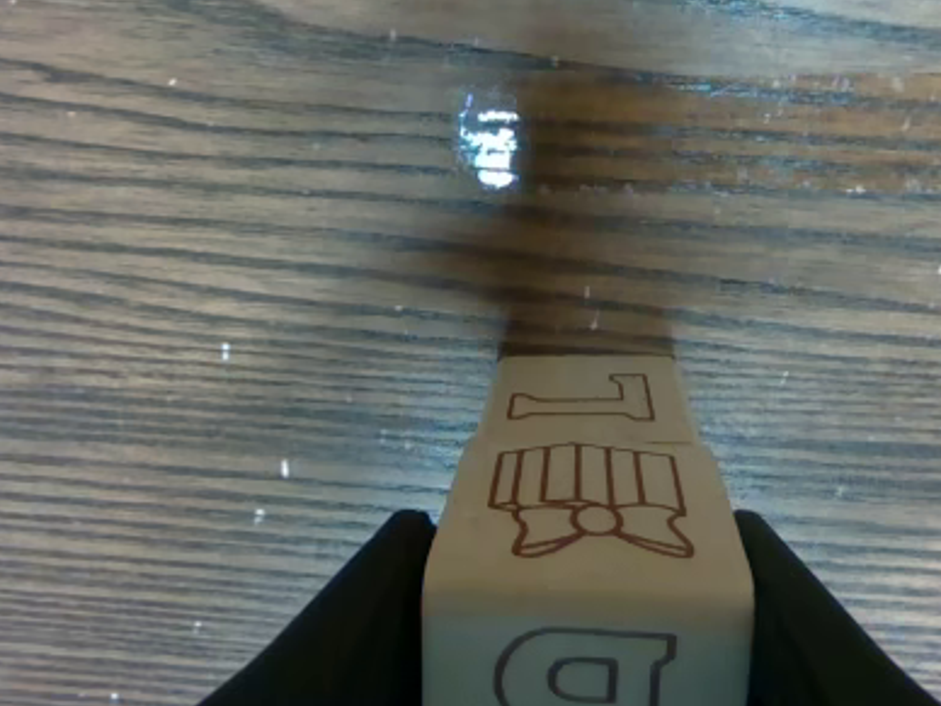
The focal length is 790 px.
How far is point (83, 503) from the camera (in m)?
0.139
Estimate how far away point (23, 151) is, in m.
0.123
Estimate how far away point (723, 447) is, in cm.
13.1
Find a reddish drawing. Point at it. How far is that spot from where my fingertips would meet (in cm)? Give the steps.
Where the fingertips would meet: at (549, 557), depth ≈ 9.5 cm
Reddish drawing: at (580, 491), depth ≈ 8.9 cm
Forward = object depth - fingertip depth = 8.9 - 9.5 = -0.6 cm
Right of the fingertips ≈ 0.4 cm
Down from the fingertips ≈ -1.0 cm
Distance = √(forward² + right² + down²) = √((-0.6)² + 0.4² + (-1.0)²) = 1.2 cm
